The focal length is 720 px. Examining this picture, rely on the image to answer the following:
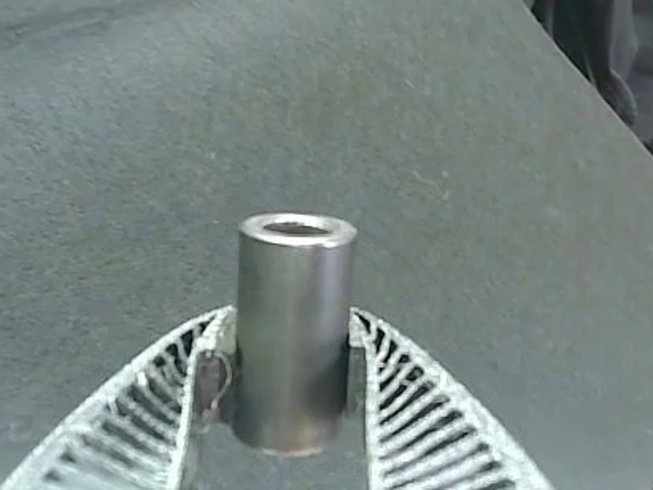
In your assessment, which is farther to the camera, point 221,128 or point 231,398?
point 221,128

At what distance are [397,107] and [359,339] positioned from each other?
0.866ft

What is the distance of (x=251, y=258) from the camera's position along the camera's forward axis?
0.407ft

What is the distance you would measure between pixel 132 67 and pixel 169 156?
47 millimetres

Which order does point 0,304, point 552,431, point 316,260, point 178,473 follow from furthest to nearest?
1. point 552,431
2. point 0,304
3. point 316,260
4. point 178,473

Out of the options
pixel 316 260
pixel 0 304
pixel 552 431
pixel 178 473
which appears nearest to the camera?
pixel 178 473

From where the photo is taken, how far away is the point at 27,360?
23.5cm

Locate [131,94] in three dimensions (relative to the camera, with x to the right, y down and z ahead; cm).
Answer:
(-8.3, -6.4, 30.3)

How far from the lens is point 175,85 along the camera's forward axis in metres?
0.32

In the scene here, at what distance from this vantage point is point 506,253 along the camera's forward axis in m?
0.36

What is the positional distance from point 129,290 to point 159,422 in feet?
0.54

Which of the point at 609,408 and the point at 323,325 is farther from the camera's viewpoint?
the point at 609,408

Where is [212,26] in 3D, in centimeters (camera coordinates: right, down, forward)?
(-5.5, -10.6, 34.4)

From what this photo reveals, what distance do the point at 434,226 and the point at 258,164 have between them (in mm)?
90

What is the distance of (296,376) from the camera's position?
0.12 meters

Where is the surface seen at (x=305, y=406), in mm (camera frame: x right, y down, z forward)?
(-4, 27, 124)

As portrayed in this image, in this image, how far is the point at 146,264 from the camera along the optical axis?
0.882 feet

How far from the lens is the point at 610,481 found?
318 mm

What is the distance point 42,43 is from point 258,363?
0.23 metres

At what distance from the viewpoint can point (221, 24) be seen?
34.7 centimetres

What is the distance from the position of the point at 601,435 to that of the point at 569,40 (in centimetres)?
50.1

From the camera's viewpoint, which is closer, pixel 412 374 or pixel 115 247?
pixel 412 374

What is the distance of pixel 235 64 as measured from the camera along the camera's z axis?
33.8 cm
